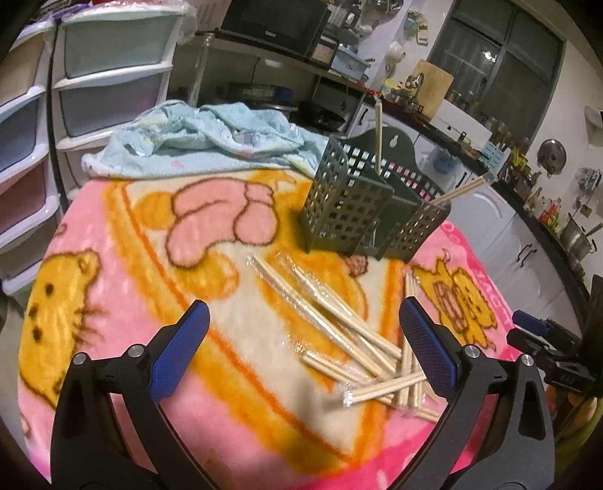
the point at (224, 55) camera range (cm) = 75.8
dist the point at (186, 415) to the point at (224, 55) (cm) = 117.9
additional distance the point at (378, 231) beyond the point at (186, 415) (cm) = 17.3
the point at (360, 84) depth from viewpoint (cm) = 125.8
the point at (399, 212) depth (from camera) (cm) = 25.9
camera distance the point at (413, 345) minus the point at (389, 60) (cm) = -123.6
